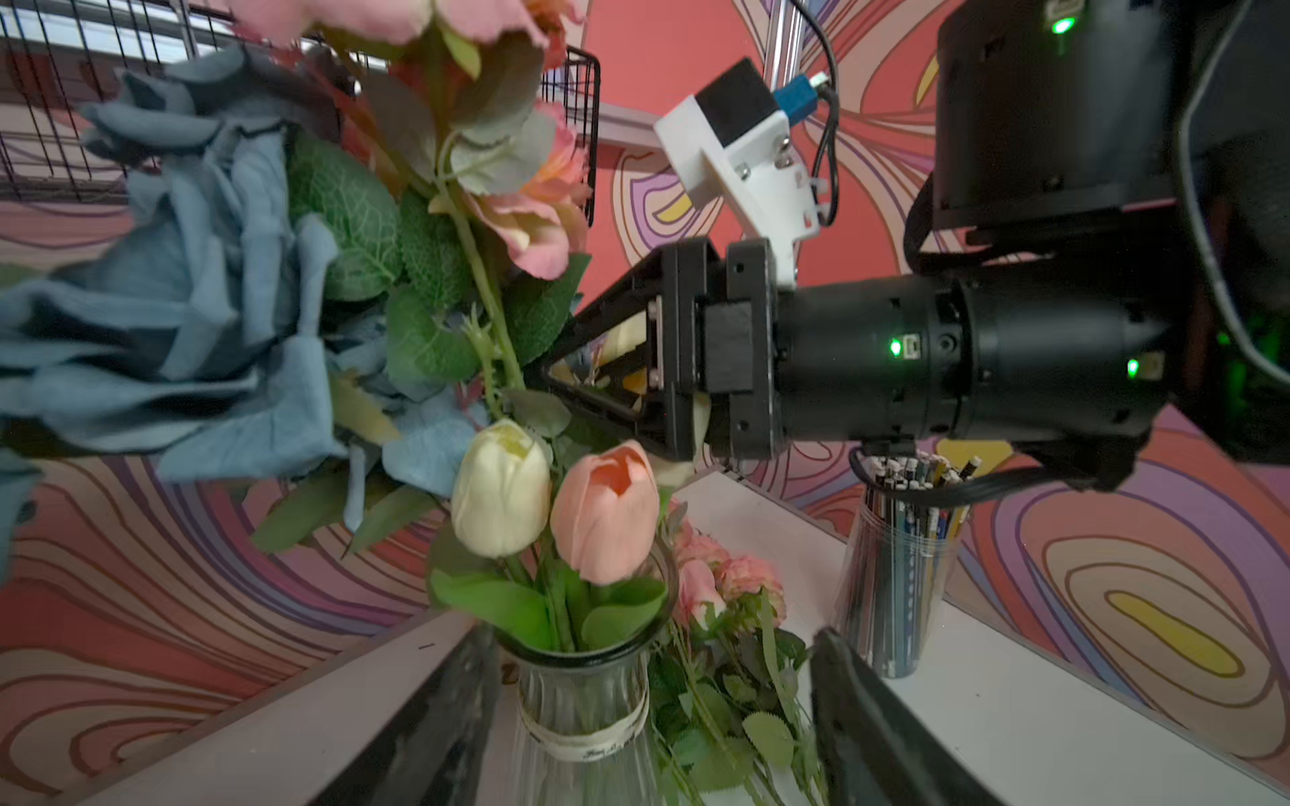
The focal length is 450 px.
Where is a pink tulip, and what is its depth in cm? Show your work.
Pixel: (607, 499)
Endpoints: (587, 456), (625, 577)
Span in pixels = √((625 - 587)² + (577 - 456)²) = 127 px
Real span ≈ 3.9 cm
Distance = focal length · real span / span in pixels = 450 · 3.9 / 127 = 13.8 cm
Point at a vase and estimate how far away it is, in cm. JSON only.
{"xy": [584, 748], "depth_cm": 22.7}
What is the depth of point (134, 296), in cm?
8.7
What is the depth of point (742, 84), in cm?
17.9
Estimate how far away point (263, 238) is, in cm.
9.3
